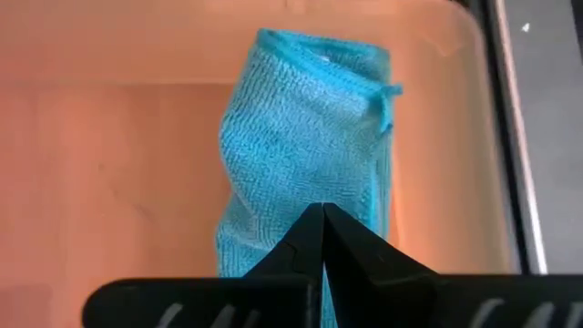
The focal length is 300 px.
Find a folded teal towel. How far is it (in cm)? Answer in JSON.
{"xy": [305, 137], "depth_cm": 13.2}
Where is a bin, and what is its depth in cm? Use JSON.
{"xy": [108, 137], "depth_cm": 15.4}
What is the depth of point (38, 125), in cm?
15.0
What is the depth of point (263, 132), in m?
0.128
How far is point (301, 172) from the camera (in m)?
0.131
